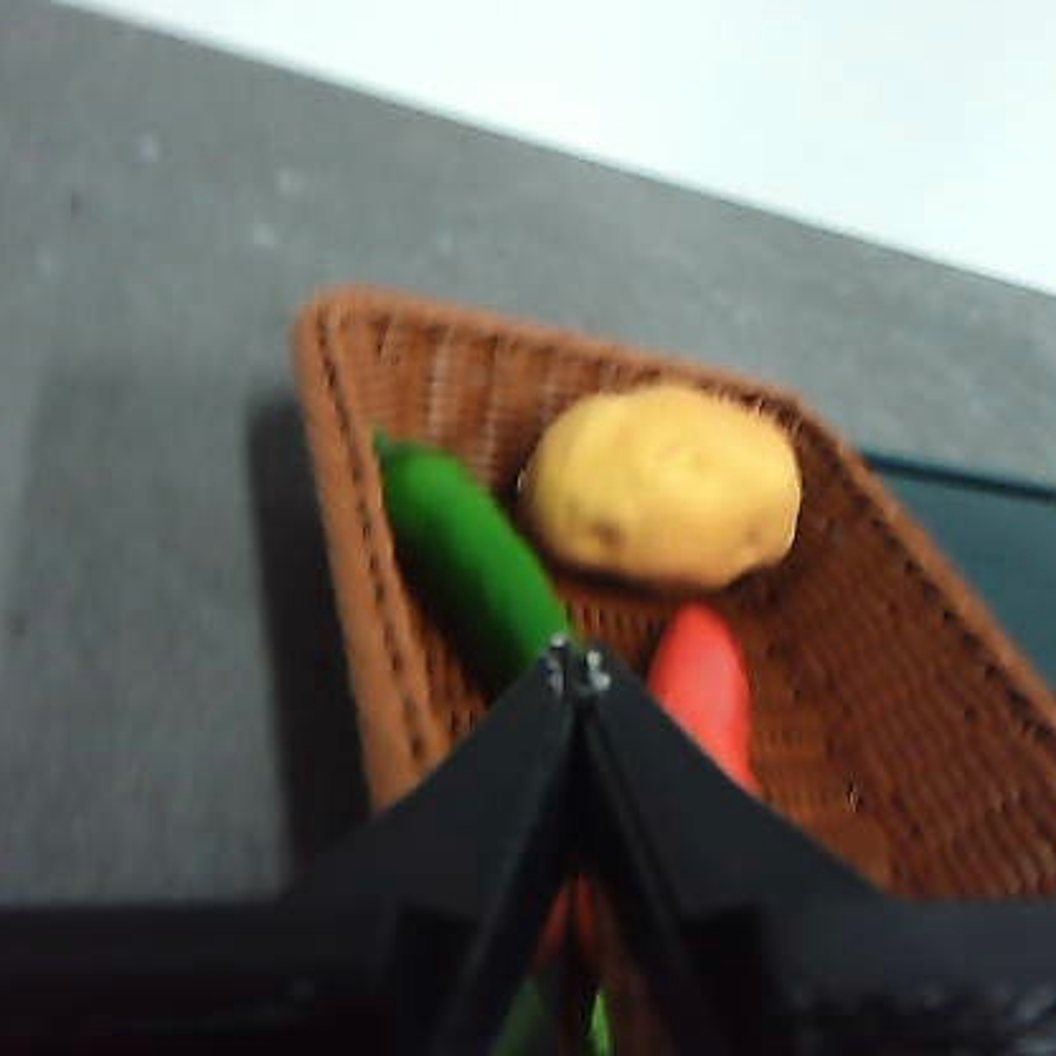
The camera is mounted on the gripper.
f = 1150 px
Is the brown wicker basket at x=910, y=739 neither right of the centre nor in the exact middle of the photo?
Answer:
no
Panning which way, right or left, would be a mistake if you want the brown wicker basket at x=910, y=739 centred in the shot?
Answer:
left
